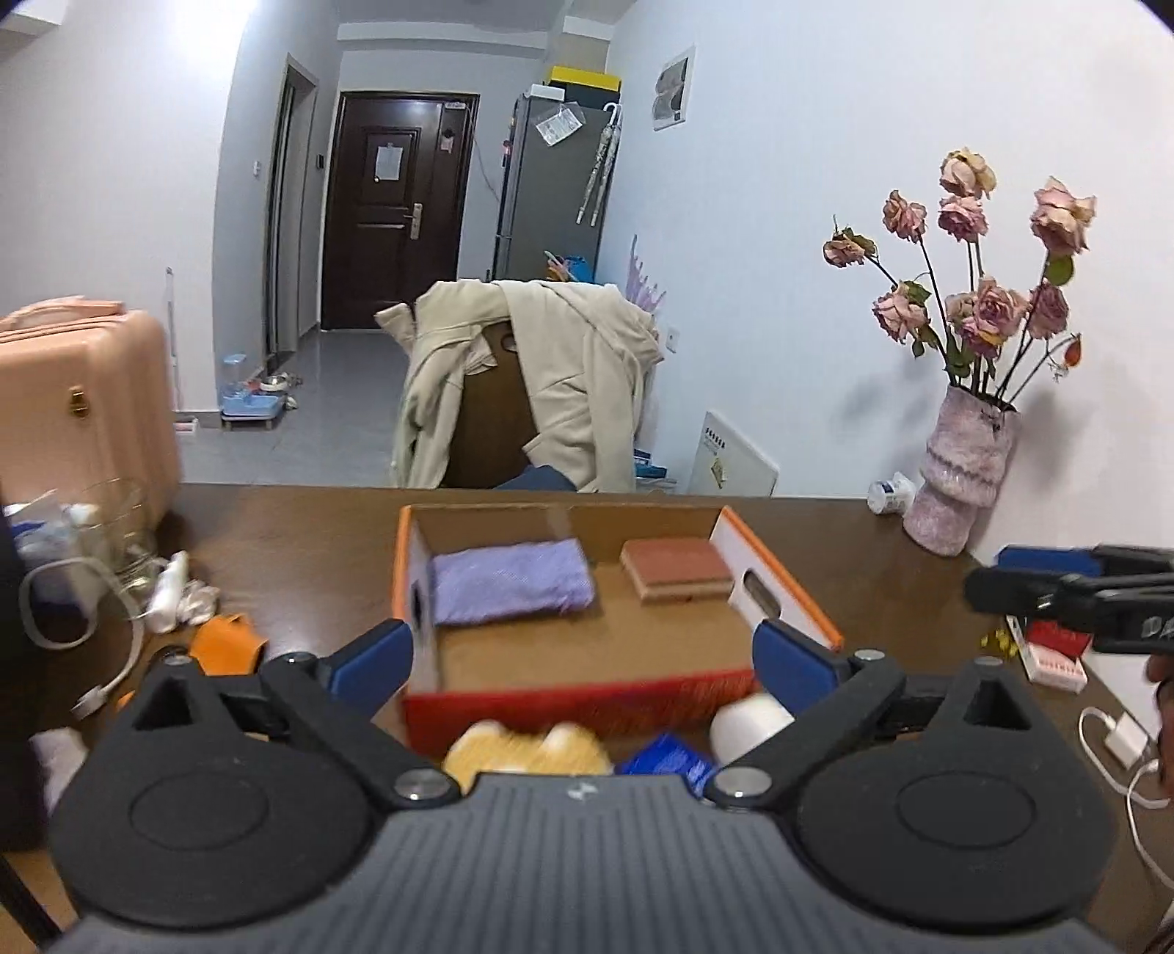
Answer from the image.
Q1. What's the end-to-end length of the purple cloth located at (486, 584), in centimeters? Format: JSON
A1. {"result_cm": 13.8}

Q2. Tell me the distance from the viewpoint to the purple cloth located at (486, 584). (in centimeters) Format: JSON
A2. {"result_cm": 45.7}

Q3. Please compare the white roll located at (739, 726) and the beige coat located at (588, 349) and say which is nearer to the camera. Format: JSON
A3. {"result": "white roll"}

